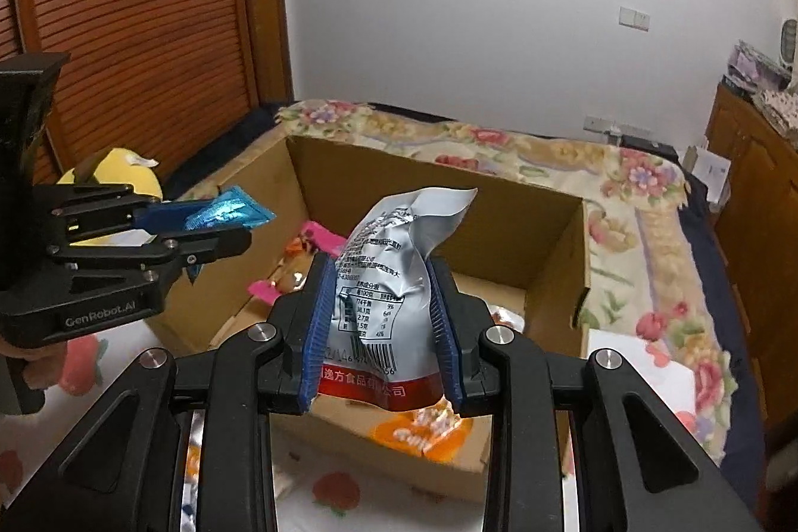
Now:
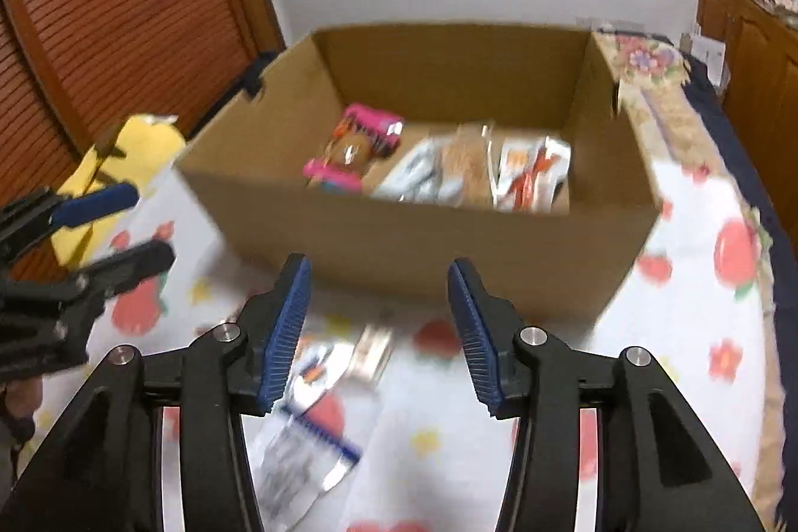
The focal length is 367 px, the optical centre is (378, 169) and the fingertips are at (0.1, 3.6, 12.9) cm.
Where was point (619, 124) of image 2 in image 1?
[574, 334]
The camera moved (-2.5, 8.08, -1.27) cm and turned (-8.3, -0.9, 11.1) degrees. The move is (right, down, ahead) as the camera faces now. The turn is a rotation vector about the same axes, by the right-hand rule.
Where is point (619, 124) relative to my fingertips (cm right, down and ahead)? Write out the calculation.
In image 1: (574, 334)
Lens distortion: too large to triangulate
Estimated depth ≈ 20.1 cm
Right of the camera ≈ 15.7 cm
Down from the camera ≈ -3.0 cm
Offset = (right, down, depth) - fingertips = (15.7, -3.0, 20.1) - (0.1, 3.6, 12.9) = (15.6, -6.6, 7.2) cm
Between the fingers? no
